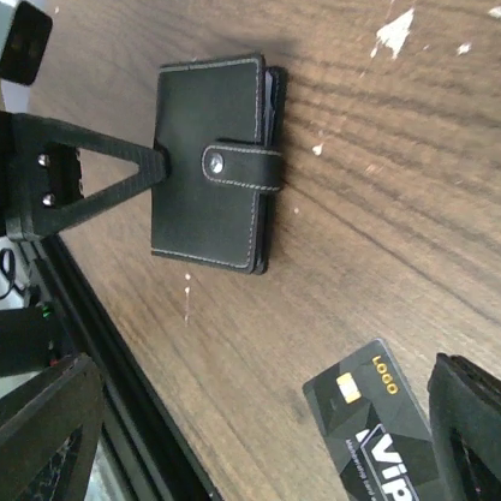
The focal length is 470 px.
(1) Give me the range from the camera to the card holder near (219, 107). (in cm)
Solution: About 23 cm
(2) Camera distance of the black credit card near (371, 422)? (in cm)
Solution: About 19 cm
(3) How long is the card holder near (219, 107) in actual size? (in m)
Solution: About 0.10 m
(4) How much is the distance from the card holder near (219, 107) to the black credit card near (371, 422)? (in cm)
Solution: About 16 cm
